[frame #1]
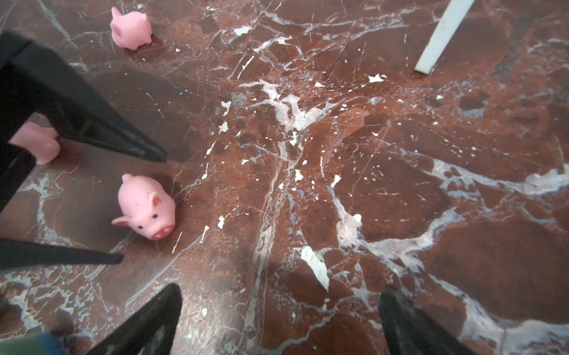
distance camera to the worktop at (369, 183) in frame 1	5.9 in
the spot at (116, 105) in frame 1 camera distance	8.2 in
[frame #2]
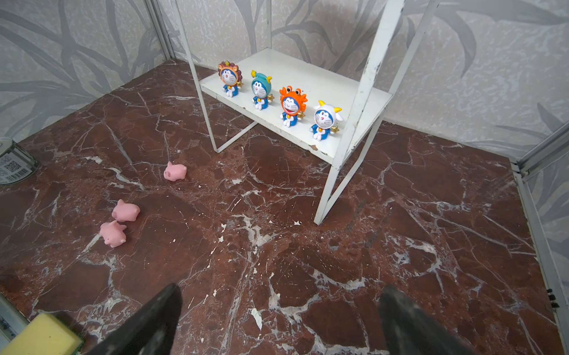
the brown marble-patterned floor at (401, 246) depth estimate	14.5 in
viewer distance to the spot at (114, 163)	17.8 in
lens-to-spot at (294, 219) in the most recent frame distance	15.4 in
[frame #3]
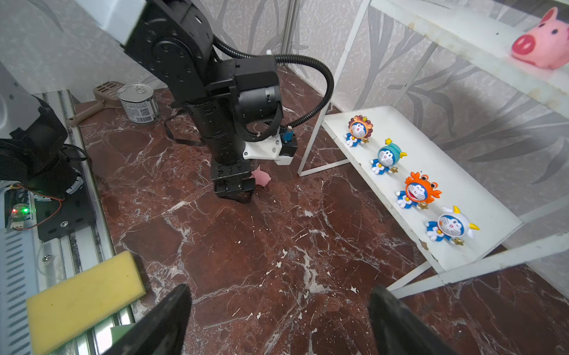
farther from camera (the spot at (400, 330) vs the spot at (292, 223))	The spot at (292, 223)
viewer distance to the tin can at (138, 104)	18.2 in
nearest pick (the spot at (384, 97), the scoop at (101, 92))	The scoop at (101, 92)
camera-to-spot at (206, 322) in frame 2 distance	11.2 in
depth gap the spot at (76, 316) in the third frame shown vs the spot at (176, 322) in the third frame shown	6.7 in
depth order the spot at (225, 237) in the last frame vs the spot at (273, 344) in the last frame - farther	The spot at (225, 237) in the last frame
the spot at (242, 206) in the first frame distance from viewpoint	6.0 in
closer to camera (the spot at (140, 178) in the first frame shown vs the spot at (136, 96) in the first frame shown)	The spot at (140, 178) in the first frame shown
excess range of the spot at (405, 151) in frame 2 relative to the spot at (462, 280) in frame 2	7.0 in
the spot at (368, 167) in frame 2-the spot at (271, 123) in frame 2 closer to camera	The spot at (271, 123) in frame 2
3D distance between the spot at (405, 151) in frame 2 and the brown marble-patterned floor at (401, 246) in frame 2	9.9 in
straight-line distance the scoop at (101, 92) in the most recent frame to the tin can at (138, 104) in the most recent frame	5.9 in
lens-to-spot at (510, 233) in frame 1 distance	5.1 in
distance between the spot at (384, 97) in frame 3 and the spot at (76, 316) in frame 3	31.7 in
